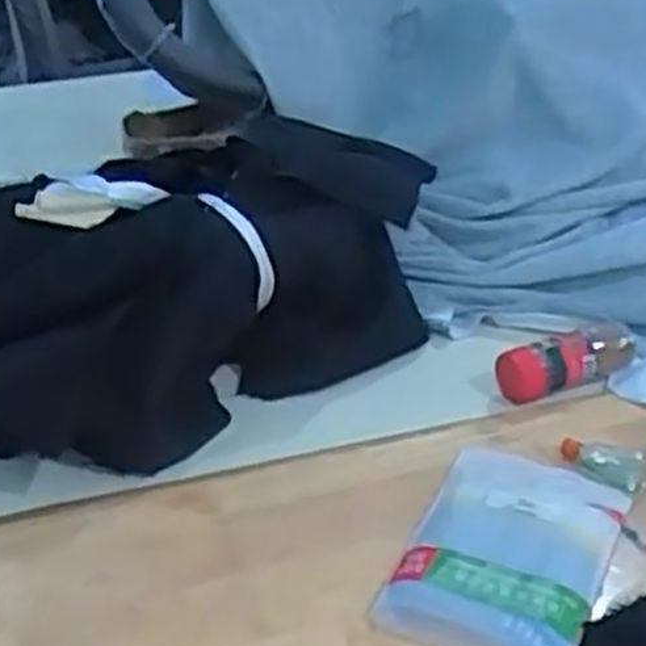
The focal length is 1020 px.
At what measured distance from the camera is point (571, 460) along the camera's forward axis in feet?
2.323

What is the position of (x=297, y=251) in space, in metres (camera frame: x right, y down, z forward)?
(-0.020, -0.056, 0.792)

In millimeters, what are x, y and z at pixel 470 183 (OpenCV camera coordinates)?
(135, -128, 931)

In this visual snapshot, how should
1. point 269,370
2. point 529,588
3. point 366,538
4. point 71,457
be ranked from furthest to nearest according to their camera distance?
point 269,370
point 71,457
point 366,538
point 529,588

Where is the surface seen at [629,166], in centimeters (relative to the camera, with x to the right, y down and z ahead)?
(26.3, -13.5, 87.5)

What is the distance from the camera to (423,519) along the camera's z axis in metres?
0.657

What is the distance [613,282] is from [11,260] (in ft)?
1.659

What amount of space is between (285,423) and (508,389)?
175mm

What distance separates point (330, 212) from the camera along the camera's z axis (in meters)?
0.815

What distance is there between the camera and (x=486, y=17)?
3.224ft

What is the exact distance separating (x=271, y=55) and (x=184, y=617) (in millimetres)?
698

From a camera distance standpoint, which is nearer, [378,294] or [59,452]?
[59,452]

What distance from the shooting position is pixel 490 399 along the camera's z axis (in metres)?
0.790

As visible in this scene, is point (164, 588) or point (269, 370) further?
point (269, 370)

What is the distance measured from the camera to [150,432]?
732 millimetres

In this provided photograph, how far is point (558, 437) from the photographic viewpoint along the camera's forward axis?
0.731m

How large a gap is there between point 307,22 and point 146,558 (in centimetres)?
68.4

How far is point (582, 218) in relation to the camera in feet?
2.859

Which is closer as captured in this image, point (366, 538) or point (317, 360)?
point (366, 538)

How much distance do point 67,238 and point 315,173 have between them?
0.214 m

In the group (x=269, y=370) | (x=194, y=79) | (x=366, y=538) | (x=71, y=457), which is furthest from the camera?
(x=194, y=79)

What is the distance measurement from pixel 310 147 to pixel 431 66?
224mm

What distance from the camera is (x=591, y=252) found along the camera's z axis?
0.856 metres
